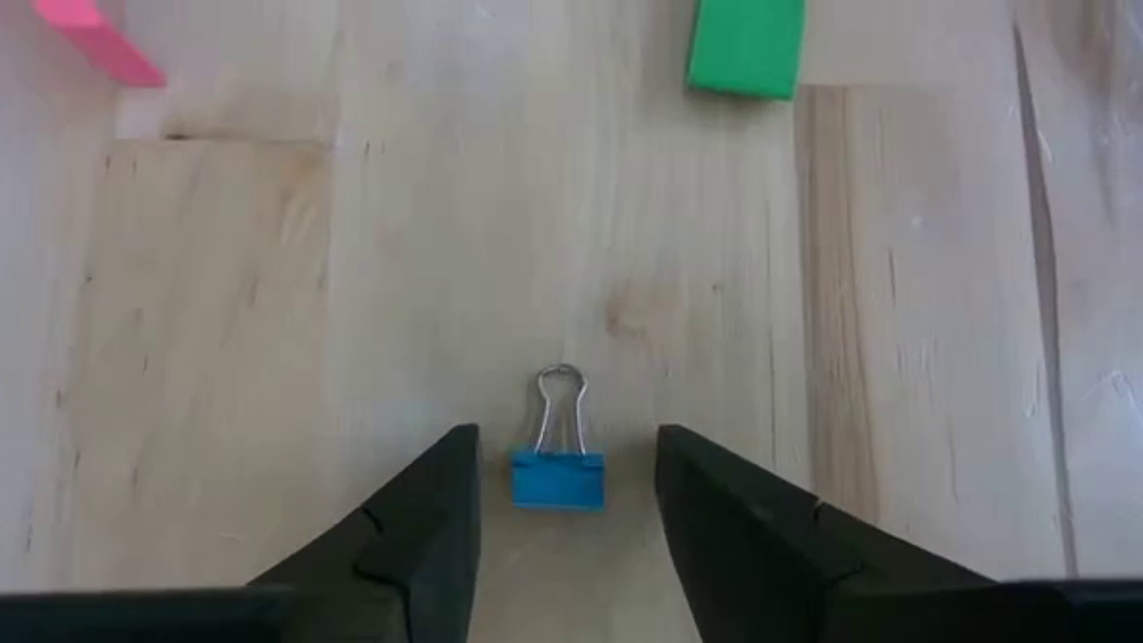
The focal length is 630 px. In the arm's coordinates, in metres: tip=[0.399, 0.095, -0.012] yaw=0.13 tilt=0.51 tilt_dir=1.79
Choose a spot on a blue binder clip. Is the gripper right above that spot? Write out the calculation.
Blue binder clip: pixel (558, 472)
Going straight down, the gripper lands at: (584, 448)
Gap right in the image ≈ -0.004 m
Gap up in the image ≈ -0.003 m
Image right, in the arm's axes = (cos(yaw), sin(yaw)) = (cos(0.13), sin(0.13)) = (0.992, 0.130)
Image up, in the arm's axes = (-sin(yaw), cos(yaw)) = (-0.130, 0.992)
Move = gap right × image right + gap up × image up = -0.004 × (0.992, 0.130) + (-0.003) × (-0.130, 0.992) = (-0.004, -0.003) m
Goal = tip + move = (0.399, 0.095) + (-0.004, -0.003) = (0.395, 0.092) m
Distance to move = √((-0.004)² + (-0.003)²) = 0.005 m
Lined up (within 0.02 m)? 0.005 < 0.02, so yes
